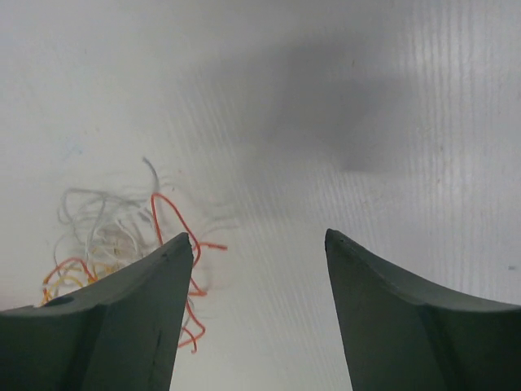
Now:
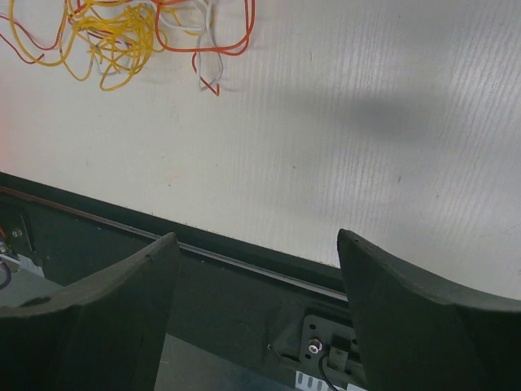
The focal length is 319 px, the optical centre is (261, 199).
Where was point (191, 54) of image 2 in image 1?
hidden
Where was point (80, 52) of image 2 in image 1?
hidden
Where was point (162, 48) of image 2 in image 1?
hidden
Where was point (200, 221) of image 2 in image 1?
out of view
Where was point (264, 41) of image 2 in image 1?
[221, 283]
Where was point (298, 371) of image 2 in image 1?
out of view
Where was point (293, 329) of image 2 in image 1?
out of view
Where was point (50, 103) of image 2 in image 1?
hidden
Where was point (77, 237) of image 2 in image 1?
out of view
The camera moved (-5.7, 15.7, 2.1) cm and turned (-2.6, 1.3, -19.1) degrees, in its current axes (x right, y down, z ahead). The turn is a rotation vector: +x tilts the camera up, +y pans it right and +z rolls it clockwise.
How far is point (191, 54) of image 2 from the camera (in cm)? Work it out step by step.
In image 1: hidden, so can't triangulate
Estimated depth ~ 26.0 cm
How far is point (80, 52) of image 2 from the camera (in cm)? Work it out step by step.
In image 1: hidden, so can't triangulate
Estimated depth ~ 30.6 cm
